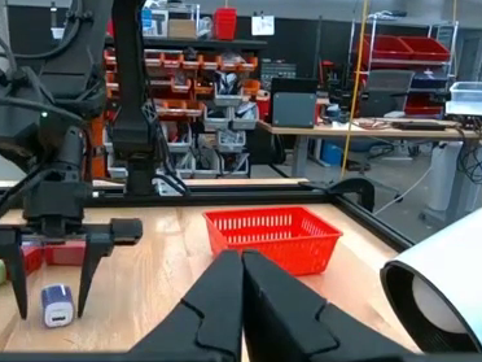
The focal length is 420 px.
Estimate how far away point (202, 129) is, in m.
2.571
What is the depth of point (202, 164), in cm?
264.9
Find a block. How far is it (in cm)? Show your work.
Position in the image: (56, 308)
Opposite edges: (55, 285), (60, 326)
Size in the image = √((60 − 55)² + (326 − 285)²) = 41 px
Actual size ≈ 4.2 cm
Distance from the camera = focal length × actual size ÷ size in the image = 420 × 4.2 ÷ 41 = 43.0 cm
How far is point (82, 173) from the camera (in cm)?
48.5
